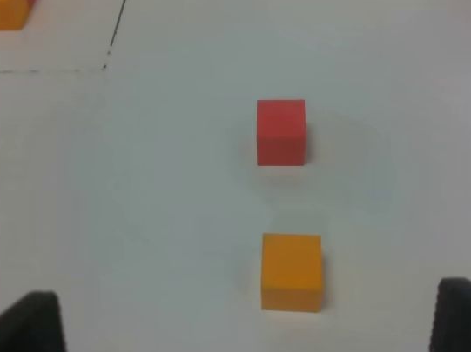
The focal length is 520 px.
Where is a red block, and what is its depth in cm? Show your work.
Location: (280, 117)
Edge pixels: (281, 100), (281, 165)
Apparent size = 165 - 100 = 65 px
Physical size: about 5.4 cm
Depth = focal length * physical size / apparent size = 520 * 5.4 / 65 = 43.2 cm
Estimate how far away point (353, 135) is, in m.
0.463
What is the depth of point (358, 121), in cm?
47.2
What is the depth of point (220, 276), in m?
0.386
